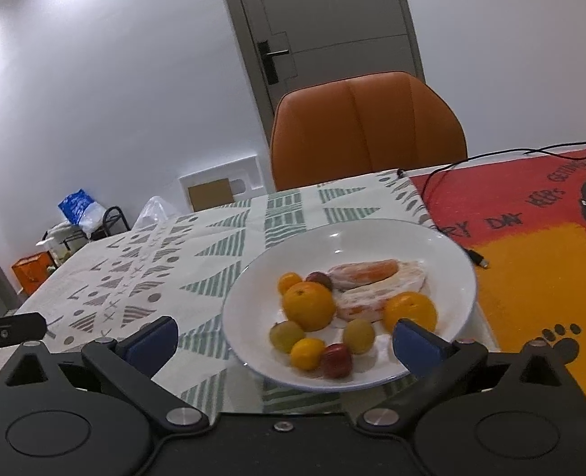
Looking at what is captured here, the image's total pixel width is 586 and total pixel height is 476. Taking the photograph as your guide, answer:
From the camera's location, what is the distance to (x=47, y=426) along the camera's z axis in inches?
1.67

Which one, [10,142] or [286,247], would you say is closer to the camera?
[286,247]

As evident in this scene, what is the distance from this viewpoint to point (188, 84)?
1.560 m

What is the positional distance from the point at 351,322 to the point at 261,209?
0.323 metres

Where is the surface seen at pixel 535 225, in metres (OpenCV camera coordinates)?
(0.284, -0.015, 0.318)

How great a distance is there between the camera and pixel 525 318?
0.221m

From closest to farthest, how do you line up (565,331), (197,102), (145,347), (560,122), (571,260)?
(145,347), (565,331), (571,260), (560,122), (197,102)

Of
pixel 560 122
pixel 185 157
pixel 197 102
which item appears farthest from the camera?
pixel 185 157

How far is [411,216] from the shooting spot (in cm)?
37.4

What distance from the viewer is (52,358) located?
0.068 m

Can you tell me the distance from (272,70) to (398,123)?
3.316 ft

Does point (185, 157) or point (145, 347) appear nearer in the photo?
point (145, 347)

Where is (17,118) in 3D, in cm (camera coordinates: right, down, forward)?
(-184.0, -80.7, 158.0)

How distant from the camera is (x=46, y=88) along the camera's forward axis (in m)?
1.512

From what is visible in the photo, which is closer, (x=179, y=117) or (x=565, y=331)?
(x=565, y=331)

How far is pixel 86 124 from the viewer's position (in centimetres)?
164.0

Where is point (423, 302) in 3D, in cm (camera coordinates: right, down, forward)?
(9.1, 4.5, 21.9)

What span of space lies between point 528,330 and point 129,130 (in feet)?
6.400

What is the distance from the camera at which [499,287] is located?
10.21 inches

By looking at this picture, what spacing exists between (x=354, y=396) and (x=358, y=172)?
65.4 cm

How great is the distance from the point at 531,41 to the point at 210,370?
3.329 ft

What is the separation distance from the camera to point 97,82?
1525 millimetres

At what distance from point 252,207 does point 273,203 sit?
0.037m
